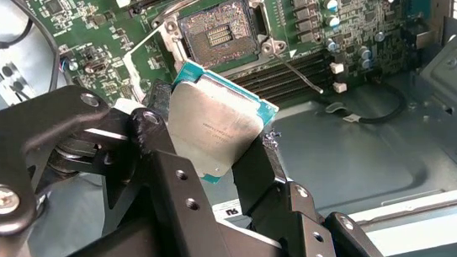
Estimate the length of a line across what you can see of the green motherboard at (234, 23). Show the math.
Physical span: about 30.5 cm
Opposite edges: (44, 23), (403, 23)
Span in pixels = 403 - 44 = 359 px
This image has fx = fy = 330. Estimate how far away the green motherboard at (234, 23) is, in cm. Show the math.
Distance = focal length * physical span / span in pixels = 330 * 30.5 / 359 = 28.0 cm
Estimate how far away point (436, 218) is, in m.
0.197
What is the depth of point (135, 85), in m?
0.316
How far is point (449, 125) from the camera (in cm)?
22.8
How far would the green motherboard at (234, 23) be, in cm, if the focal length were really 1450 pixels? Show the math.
Distance = focal length * physical span / span in pixels = 1450 * 30.5 / 359 = 123.2 cm
